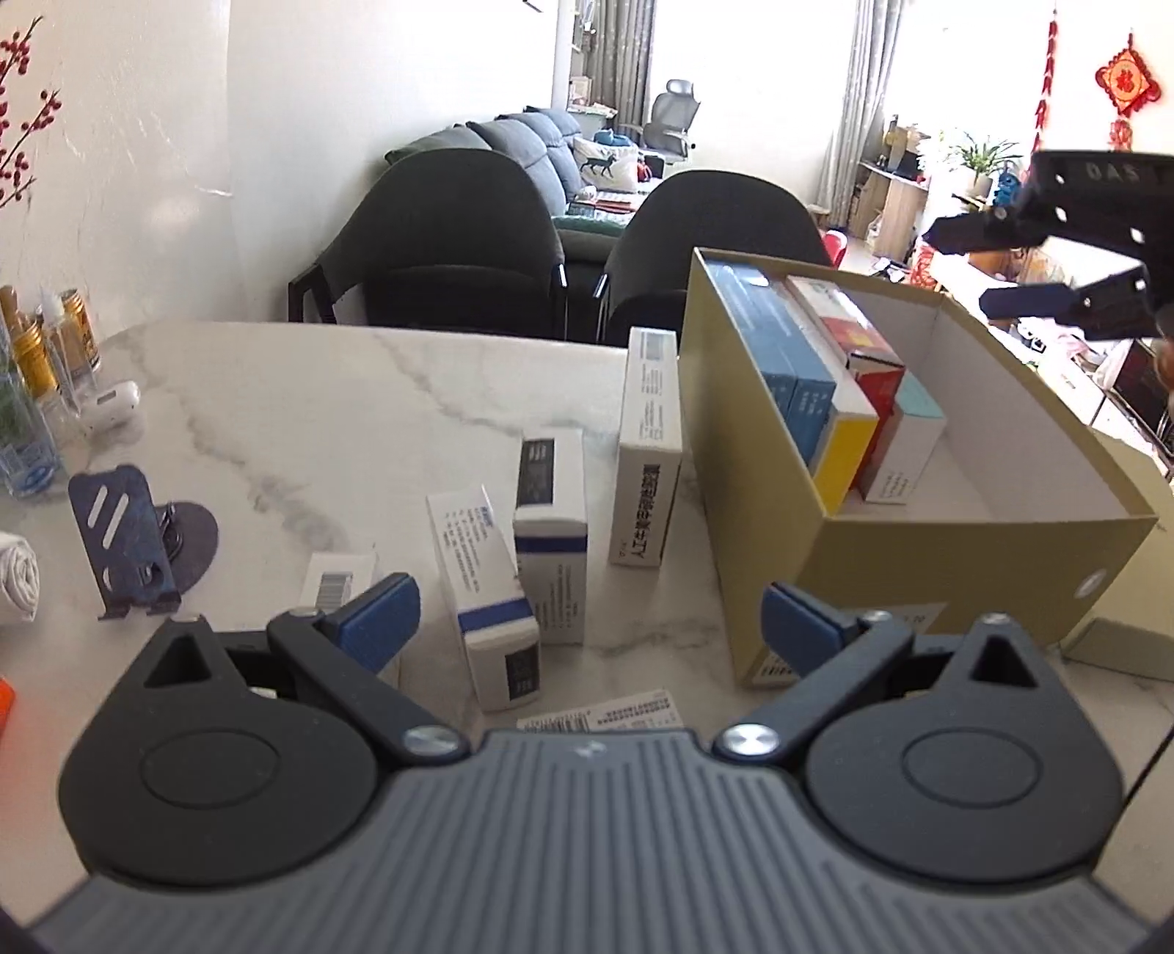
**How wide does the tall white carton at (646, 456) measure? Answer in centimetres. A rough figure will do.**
It's about 3 centimetres across.

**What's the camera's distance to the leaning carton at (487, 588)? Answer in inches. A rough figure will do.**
Its depth is about 8 inches.

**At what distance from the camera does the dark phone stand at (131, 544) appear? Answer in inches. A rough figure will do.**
It's about 8 inches away.

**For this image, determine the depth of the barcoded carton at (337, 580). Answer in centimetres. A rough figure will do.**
19 centimetres, roughly.

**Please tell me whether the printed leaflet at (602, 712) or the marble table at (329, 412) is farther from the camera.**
The marble table.

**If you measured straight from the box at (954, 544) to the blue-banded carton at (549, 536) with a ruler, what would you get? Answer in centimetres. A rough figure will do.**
Roughly 15 centimetres in a straight line.

